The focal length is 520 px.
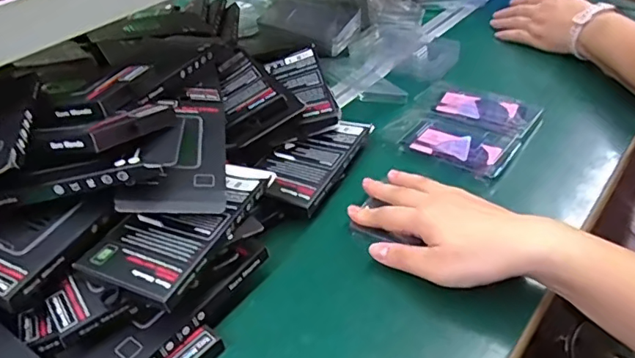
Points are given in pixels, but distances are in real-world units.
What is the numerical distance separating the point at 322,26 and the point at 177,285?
478 millimetres

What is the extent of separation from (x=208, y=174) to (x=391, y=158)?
0.673 ft

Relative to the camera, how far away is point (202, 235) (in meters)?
0.36

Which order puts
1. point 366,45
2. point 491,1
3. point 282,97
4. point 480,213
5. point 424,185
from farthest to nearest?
point 491,1, point 366,45, point 282,97, point 424,185, point 480,213

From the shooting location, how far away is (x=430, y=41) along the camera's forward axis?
686 millimetres

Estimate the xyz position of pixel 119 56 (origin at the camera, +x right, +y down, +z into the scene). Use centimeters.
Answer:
(-21.4, -13.3, 56.3)

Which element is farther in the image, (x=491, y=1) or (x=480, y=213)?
(x=491, y=1)

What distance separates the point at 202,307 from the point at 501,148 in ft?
1.06

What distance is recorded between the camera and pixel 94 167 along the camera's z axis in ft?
1.16

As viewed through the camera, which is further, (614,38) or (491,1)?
(491,1)

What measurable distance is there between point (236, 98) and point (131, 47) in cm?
15.6

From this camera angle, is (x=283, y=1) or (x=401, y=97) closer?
(x=401, y=97)

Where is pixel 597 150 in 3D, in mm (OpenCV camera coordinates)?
(278, -29, 517)

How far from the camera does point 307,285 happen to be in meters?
0.41

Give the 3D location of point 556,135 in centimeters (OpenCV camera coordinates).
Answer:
(25.0, -4.6, 54.6)

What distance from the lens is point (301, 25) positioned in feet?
2.34

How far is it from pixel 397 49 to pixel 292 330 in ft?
1.45

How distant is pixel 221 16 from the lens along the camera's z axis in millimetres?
730

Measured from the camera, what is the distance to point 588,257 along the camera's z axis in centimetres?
34.1

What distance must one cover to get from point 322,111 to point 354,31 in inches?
9.21

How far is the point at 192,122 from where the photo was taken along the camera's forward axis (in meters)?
0.45

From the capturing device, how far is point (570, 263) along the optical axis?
1.119 ft

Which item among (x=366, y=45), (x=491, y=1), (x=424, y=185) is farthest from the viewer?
(x=491, y=1)
